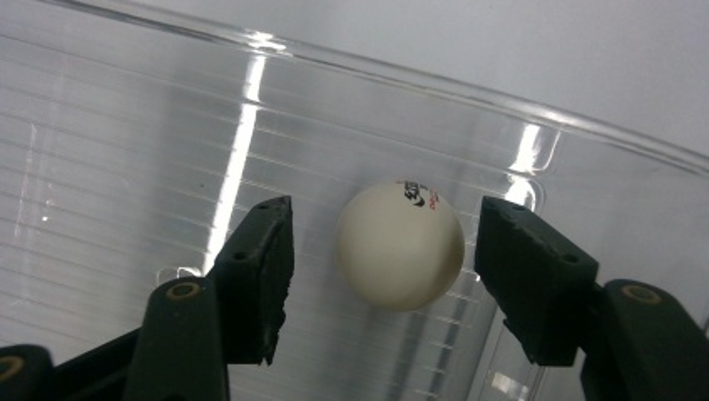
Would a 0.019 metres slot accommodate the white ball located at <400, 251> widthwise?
Nope
